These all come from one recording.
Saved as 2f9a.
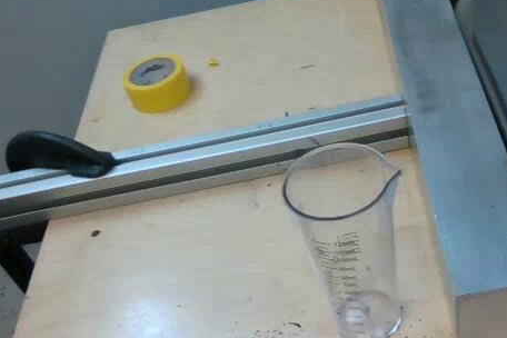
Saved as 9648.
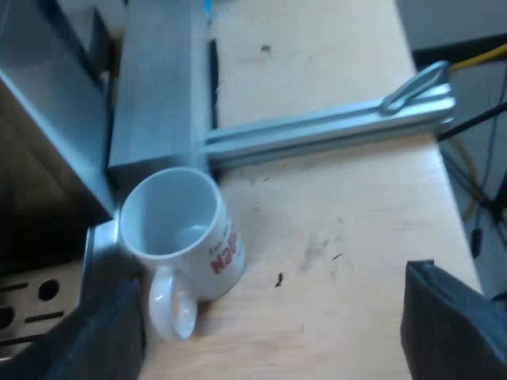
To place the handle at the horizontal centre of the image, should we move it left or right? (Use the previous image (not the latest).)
Right

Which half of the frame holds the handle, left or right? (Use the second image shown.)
Left

